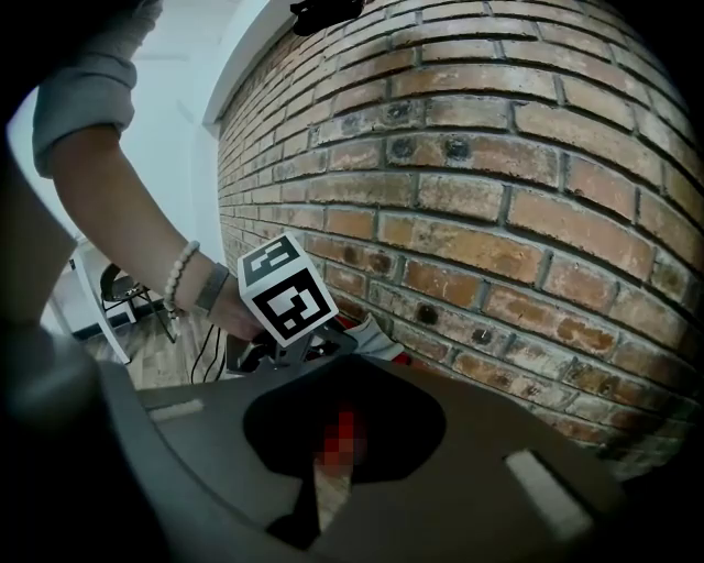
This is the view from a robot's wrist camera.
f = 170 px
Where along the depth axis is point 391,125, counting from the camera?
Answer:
19.8 cm
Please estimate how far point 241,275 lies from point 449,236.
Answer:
24.3 cm
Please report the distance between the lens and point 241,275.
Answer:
13.0 cm
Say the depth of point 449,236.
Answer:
20.0 cm
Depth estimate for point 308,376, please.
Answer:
7.6 cm
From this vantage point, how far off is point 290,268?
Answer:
12.7 cm
